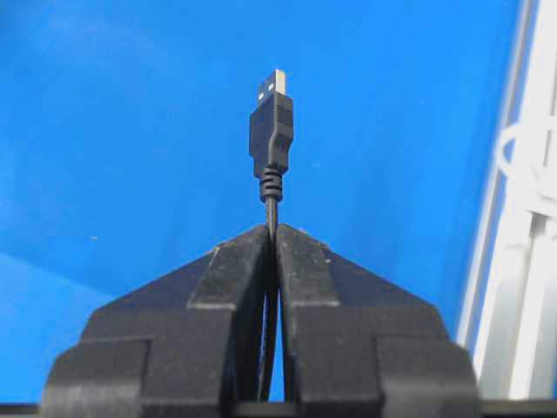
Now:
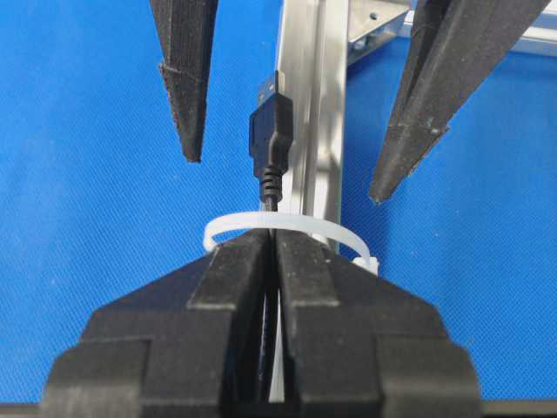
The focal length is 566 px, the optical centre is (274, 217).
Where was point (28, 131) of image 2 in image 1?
[296, 32]
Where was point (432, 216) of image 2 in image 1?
out of view
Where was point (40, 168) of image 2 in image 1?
[305, 65]
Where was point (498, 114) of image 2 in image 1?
out of view
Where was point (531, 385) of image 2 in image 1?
out of view
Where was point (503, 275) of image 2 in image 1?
out of view
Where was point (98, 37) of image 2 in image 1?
out of view
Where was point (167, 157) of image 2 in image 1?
[414, 76]
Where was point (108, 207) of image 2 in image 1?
[361, 108]
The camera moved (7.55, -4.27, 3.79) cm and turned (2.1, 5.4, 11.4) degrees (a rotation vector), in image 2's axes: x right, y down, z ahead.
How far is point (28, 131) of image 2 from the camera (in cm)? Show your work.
Same point in image 1: (296, 32)
Lens distortion: small
Corrected for the turn = (296, 32) rotated by (-2.1, -5.4, -11.4) degrees = (208, 59)
Parallax in x = 208 - 28 = 180 px
Pixels from centre = 208 - 274 = -66 px
Depth = (focal length * move right - pixels from centre * move ahead) / parallax = (566 * 7.55 - (-66) * 3.79) / 180 = (4273.3 - (-250.14)) / 180 = 4523.44 / 180 = 25.1 cm
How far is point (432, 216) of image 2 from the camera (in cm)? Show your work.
Same point in image 1: out of view, so can't triangulate
Depth by eye: about 24.6 cm
